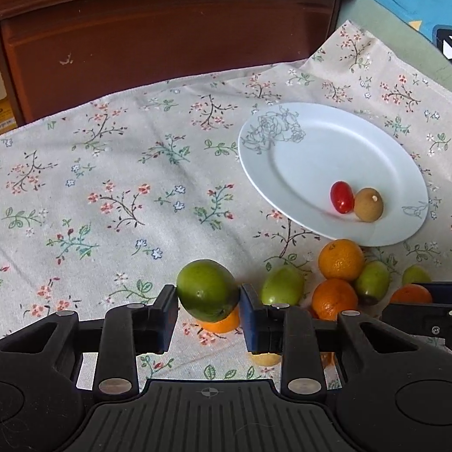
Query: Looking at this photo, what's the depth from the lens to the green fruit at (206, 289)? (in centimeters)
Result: Estimated at 14.0 centimeters.
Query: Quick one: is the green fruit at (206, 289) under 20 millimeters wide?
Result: nope
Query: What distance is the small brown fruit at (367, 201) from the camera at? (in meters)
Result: It's 0.246 meters away.
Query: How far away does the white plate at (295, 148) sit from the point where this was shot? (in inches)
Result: 12.5 inches or so.
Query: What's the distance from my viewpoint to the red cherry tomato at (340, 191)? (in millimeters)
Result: Depth: 260 millimeters.
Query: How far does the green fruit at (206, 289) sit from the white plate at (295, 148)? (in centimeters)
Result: 22.2 centimeters or so.
